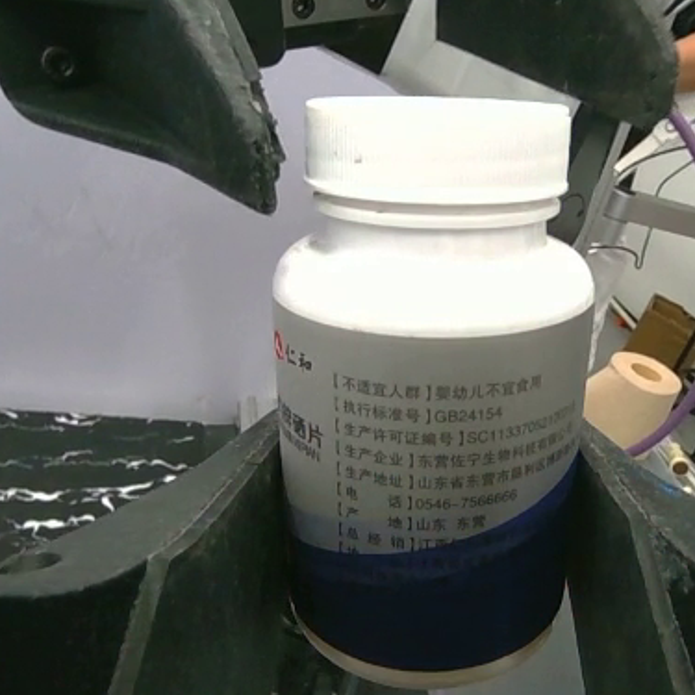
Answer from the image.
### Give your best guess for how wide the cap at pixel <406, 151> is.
0.013 metres.

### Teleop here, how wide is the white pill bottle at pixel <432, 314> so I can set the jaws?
0.046 metres.

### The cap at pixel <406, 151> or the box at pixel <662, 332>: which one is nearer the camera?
The cap.

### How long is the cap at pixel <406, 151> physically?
0.036 metres.

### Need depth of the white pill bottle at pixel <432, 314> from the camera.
0.094 metres.

